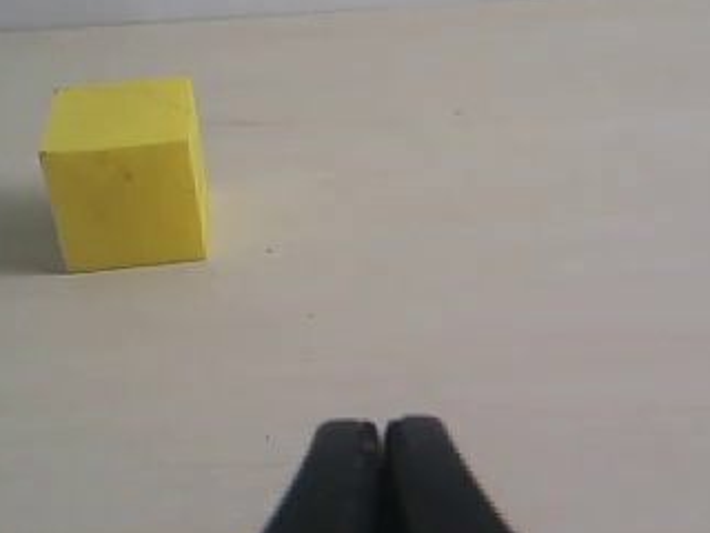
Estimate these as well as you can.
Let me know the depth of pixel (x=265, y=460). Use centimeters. Approximately 35.6 cm
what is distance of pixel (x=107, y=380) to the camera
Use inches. Approximately 15.4 in
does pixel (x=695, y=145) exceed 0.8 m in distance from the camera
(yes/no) No
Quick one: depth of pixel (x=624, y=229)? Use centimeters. Approximately 45.1 cm
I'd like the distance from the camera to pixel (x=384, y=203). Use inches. Approximately 18.8 in
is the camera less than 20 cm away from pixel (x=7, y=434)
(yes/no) No
